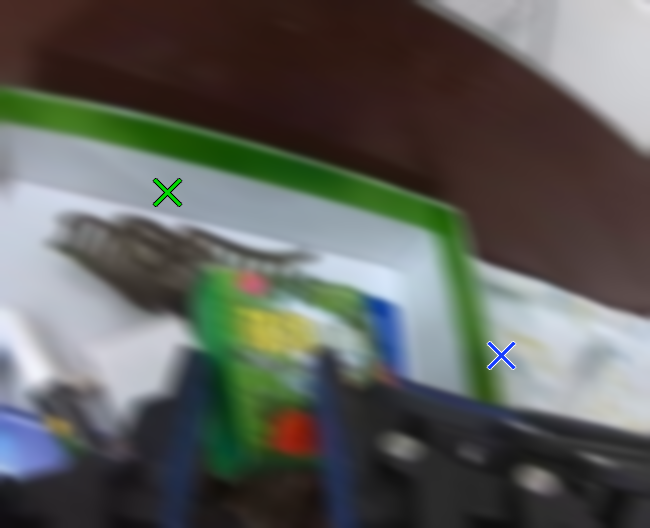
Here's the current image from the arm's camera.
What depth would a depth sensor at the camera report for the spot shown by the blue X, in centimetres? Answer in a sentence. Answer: That's 31.2cm.
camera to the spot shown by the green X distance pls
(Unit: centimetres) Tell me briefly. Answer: Estimated at 23.2cm.
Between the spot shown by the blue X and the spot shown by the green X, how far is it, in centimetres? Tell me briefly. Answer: Approximately 25.2cm.
